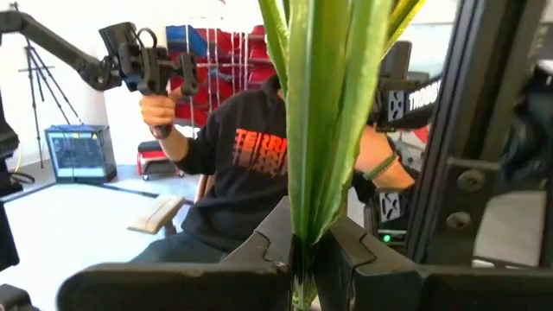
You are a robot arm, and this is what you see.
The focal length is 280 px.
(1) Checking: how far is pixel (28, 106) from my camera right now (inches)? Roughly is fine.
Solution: 118 inches
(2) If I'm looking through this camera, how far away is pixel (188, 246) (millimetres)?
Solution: 772 millimetres
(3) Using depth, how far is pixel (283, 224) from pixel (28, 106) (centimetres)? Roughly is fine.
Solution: 403 centimetres
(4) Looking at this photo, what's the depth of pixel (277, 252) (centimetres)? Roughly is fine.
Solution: 6 centimetres
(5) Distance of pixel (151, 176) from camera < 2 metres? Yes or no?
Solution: No
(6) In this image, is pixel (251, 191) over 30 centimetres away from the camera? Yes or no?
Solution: Yes
